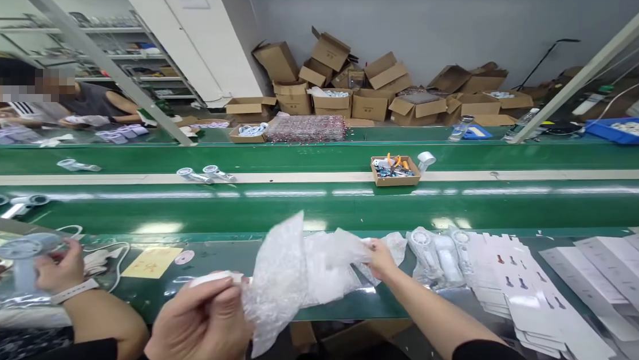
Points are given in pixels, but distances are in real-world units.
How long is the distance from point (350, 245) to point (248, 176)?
2.088 feet

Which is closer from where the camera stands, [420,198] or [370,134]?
[420,198]

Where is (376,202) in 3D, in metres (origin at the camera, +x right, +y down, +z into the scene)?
(0.243, 0.130, 0.732)

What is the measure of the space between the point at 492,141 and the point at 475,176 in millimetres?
520

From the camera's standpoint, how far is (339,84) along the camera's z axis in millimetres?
3078

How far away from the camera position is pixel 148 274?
0.627 meters

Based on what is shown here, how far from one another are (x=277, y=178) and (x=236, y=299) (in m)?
0.746

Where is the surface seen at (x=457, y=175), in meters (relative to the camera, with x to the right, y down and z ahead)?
(0.705, -0.029, 0.812)

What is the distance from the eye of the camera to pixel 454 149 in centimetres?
109.7

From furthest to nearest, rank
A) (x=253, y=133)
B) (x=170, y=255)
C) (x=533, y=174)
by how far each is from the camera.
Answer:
(x=253, y=133)
(x=533, y=174)
(x=170, y=255)

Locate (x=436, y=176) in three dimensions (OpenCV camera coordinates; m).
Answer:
(0.597, -0.025, 0.830)

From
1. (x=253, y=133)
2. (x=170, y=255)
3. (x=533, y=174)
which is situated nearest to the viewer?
(x=170, y=255)

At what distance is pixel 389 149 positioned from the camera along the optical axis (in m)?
1.107

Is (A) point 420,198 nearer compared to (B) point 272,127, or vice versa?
(A) point 420,198

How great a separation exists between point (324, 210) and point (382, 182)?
28.8cm

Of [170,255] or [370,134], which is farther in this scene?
[370,134]

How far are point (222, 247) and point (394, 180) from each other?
71.0 cm

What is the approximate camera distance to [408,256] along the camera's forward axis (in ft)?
1.813

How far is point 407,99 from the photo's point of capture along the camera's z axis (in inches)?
99.10

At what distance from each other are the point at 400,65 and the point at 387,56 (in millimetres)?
253

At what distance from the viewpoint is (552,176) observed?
0.736 m

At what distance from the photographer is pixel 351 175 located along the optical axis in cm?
85.4

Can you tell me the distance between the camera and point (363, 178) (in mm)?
824
